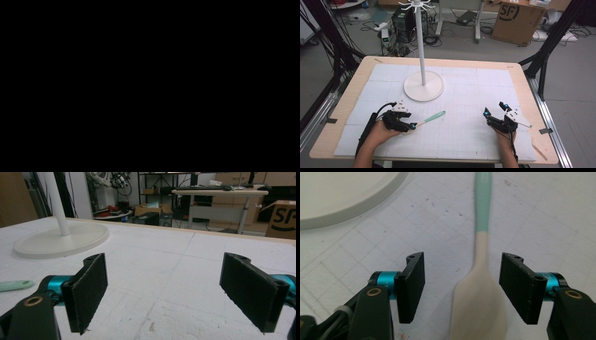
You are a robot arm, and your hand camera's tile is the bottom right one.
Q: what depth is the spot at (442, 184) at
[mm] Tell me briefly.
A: That's 169 millimeters.
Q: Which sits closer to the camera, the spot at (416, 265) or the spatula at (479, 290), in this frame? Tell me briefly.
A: That would be the spot at (416, 265).
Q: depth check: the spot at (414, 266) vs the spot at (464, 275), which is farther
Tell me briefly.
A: The farther one is the spot at (464, 275).
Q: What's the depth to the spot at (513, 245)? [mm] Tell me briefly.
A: Depth: 143 millimeters.
